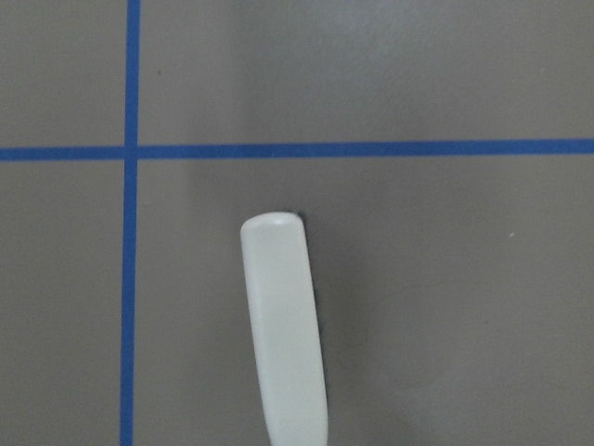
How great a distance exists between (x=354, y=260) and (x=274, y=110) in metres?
0.119

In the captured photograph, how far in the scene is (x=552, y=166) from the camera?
11.16 inches

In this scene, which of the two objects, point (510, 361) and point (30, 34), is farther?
point (30, 34)

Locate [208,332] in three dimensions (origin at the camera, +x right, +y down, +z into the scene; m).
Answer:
(-0.065, 0.079, 0.309)

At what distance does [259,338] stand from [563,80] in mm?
260

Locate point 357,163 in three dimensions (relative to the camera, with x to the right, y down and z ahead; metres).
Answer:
(0.041, -0.040, 0.296)

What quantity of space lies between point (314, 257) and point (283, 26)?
16.3 cm

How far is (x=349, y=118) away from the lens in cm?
29.6

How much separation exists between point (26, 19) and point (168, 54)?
114 mm

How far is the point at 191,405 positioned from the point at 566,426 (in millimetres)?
258

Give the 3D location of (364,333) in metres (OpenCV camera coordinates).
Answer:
(0.046, 0.077, 0.298)

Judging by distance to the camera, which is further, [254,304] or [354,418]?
[354,418]

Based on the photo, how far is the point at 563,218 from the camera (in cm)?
28.3

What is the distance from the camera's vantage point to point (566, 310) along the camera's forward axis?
0.284 metres

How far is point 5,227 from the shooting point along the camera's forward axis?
322 millimetres

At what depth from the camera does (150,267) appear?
12.28 inches

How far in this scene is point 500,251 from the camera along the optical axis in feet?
0.945

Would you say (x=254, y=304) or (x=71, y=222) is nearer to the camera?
(x=254, y=304)

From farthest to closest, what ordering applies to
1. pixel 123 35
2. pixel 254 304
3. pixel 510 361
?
pixel 123 35, pixel 510 361, pixel 254 304

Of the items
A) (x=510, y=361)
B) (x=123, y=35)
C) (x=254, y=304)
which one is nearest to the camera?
(x=254, y=304)

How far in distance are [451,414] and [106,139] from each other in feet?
1.022

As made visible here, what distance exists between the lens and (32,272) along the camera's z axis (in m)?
0.321

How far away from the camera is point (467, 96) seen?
0.945ft
